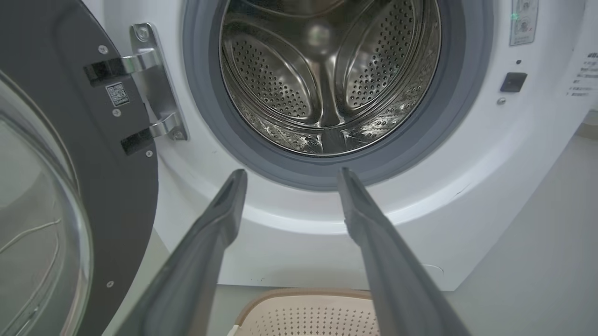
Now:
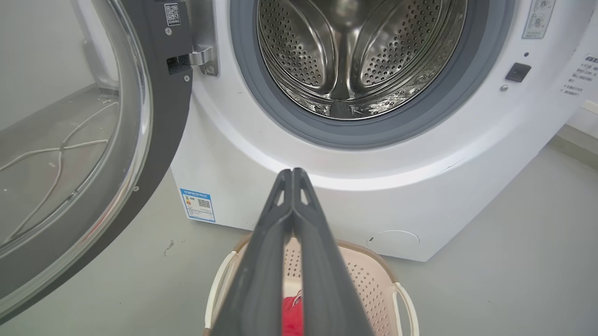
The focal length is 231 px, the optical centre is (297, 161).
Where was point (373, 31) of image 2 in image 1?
[351, 54]
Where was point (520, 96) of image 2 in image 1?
[521, 107]
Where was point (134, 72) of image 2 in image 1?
[57, 186]
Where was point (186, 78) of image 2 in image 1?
[148, 153]
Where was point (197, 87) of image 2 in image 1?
[169, 155]
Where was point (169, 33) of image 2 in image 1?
[117, 115]
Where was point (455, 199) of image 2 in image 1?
[473, 223]
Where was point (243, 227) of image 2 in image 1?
[249, 284]
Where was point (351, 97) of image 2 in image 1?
[341, 121]
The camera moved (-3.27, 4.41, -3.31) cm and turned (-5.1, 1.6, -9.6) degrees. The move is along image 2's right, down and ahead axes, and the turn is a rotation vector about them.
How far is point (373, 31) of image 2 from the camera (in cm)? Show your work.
Match in image 1: (351, 54)
Lens distortion: small
Corrected for the turn = (351, 54) rotated by (5.1, -1.6, 9.6) degrees = (366, 39)
Shift in y = 39 - 31 = 8 px, too small to triangulate
Estimated depth ≈ 61.2 cm
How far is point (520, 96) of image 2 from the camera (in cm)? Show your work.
Match in image 1: (521, 107)
Lens distortion: too large to triangulate
Estimated depth ≈ 29.8 cm
